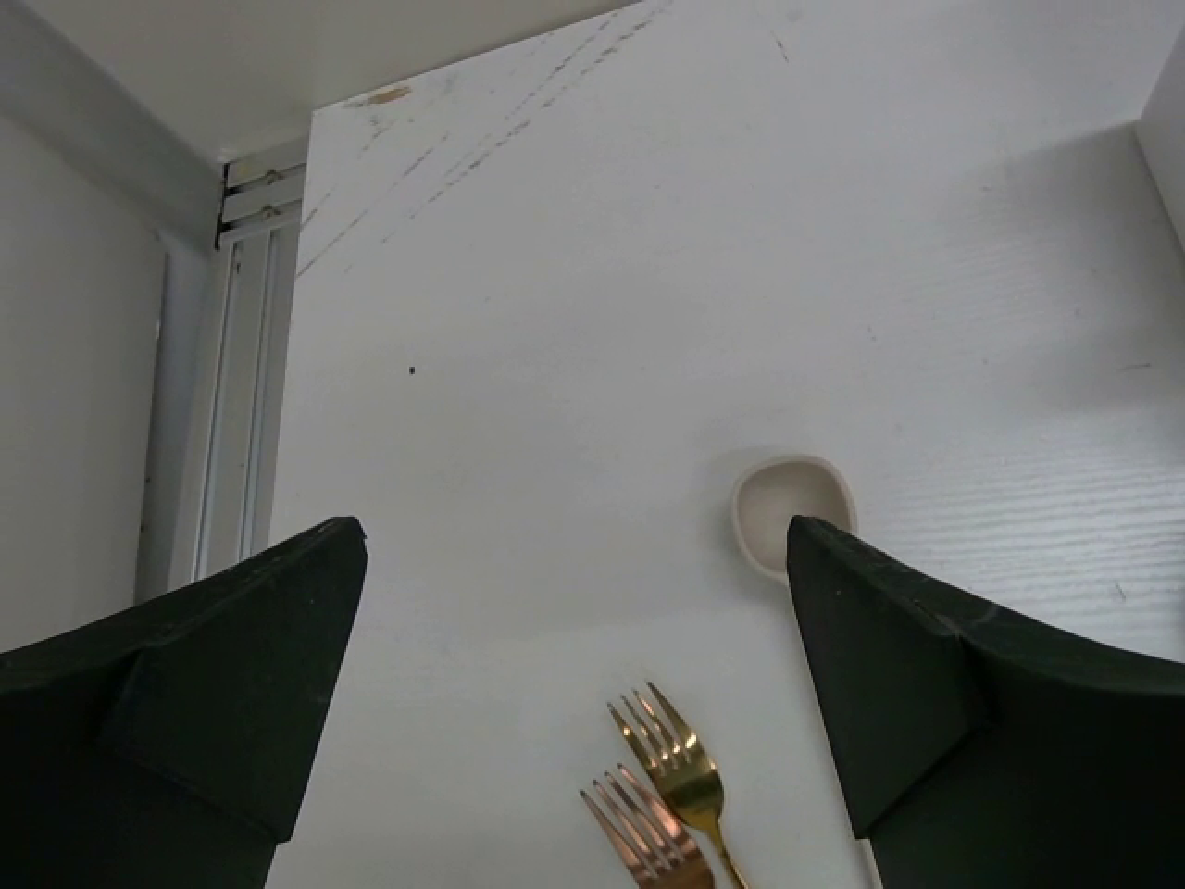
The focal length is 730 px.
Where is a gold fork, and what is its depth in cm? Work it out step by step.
Location: (686, 776)
Edges: (666, 803), (717, 772)
Span in pixels = sqrt((717 - 666)**2 + (803 - 772)**2) = 60 px
Real span ~ 2.2 cm
Depth = focal length * real span / span in pixels = 730 * 2.2 / 60 = 26.8 cm
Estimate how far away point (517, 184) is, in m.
0.396
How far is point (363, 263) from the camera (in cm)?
41.2
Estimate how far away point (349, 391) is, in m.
0.385
